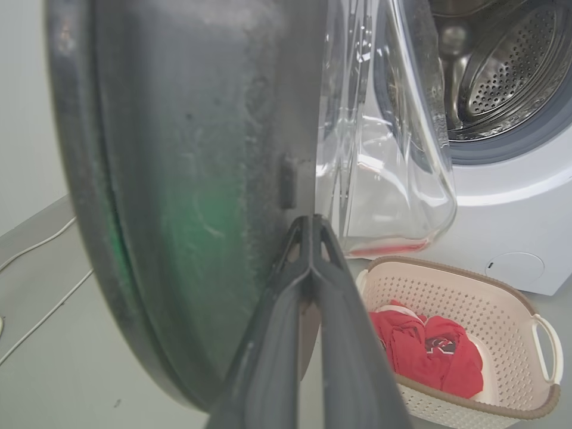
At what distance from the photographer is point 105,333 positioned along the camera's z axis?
663 mm

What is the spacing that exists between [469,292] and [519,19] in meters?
0.67

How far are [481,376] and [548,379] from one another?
0.367 feet

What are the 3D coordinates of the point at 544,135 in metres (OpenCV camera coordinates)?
(0.433, -0.133, 0.438)

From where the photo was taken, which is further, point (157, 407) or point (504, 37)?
point (504, 37)

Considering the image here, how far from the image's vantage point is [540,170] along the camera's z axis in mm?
471

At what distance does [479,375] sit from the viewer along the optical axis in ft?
1.52

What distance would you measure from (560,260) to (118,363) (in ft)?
3.02

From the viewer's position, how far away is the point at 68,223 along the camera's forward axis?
3.165 ft

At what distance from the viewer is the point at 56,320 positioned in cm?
69.7

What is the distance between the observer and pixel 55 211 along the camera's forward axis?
3.365ft

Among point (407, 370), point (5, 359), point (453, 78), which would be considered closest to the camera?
point (407, 370)

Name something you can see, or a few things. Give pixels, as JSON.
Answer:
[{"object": "door", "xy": [189, 179]}]

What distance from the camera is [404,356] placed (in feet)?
1.53

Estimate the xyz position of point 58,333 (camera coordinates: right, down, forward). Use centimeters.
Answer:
(-48.8, 25.6, 67.0)

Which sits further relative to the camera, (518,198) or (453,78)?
(453,78)

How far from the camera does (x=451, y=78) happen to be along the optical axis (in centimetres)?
75.8

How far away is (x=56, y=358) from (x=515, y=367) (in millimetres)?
864
